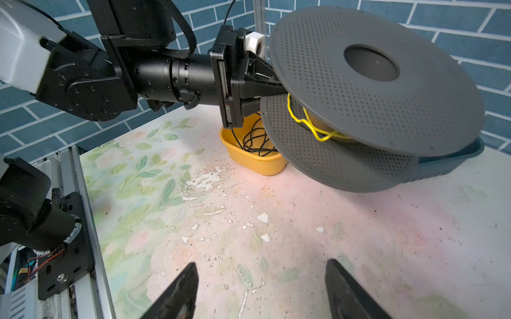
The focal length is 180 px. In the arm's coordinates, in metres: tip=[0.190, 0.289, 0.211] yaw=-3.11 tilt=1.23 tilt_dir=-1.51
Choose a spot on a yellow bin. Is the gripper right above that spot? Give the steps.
Yellow bin: pixel (257, 163)
Where the gripper would land: (272, 318)
Offset right in the image: about -0.013 m
Offset up in the image: about 0.222 m
Image right, in the arm's axes = (cos(yaw), sin(yaw)) = (cos(-3.11), sin(-3.11)) = (-1.000, -0.032)
Image up, in the arm's axes = (-sin(yaw), cos(yaw)) = (0.032, -1.000)
Move = offset right * image right + offset up * image up = -0.013 * (-1.000, -0.032) + 0.222 * (0.032, -1.000) = (0.020, -0.222) m
New position = tip + move = (0.190, 0.289) + (0.020, -0.222) = (0.210, 0.067) m
Distance to move = sqrt(0.020^2 + (-0.222)^2) = 0.223 m
Lined up (within 0.02 m)? 0.223 >= 0.02, so no
